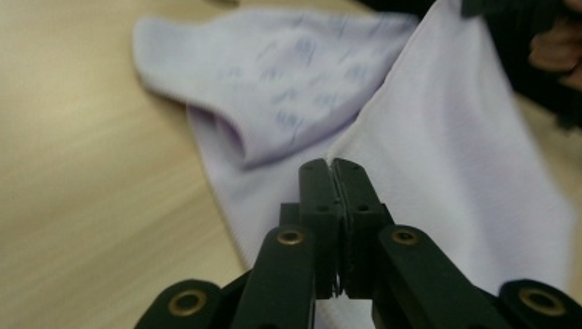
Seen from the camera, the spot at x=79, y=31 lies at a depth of 10.8 inches.
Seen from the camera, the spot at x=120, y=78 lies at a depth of 9.8 inches.
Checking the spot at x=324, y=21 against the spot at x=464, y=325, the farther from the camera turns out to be the spot at x=324, y=21.
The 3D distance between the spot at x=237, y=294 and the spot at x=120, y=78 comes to 9.4 inches.
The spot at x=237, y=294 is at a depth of 2.4 inches.
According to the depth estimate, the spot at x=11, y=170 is 6.8 inches from the camera.
